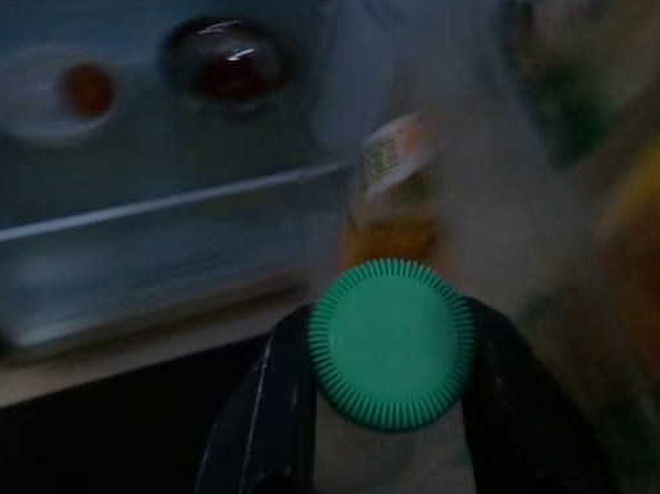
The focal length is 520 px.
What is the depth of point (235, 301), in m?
0.859
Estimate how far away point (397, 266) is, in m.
0.096
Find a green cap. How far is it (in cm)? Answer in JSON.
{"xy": [391, 327], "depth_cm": 9.0}
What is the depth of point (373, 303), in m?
0.093
